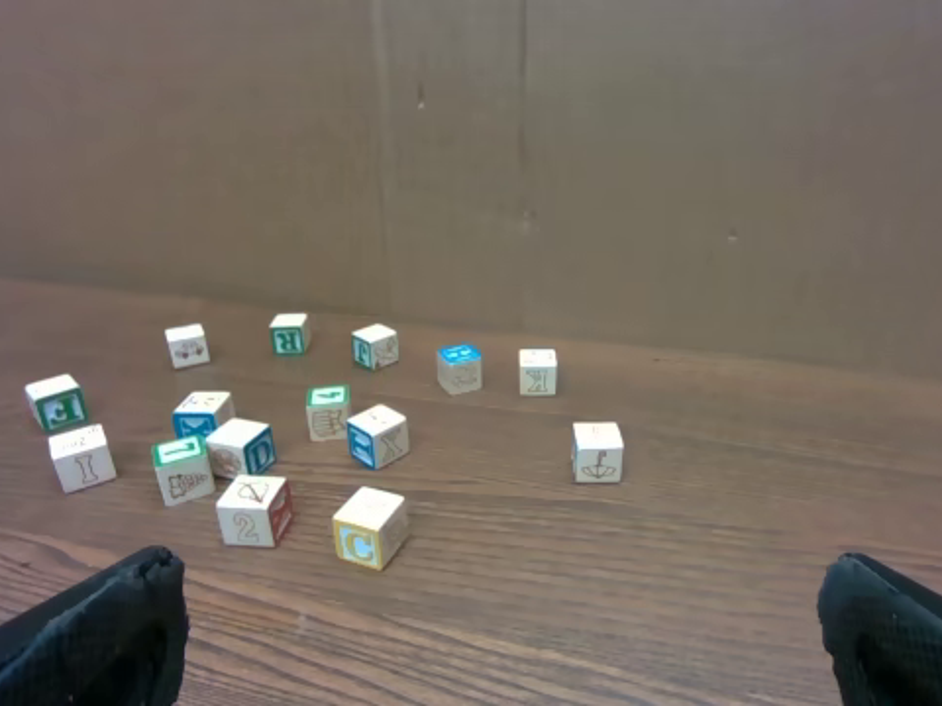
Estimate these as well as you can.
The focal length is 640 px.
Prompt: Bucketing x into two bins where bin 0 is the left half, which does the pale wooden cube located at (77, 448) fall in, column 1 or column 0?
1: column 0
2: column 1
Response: 1

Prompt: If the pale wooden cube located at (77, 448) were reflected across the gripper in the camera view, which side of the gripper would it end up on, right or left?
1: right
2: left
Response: 1

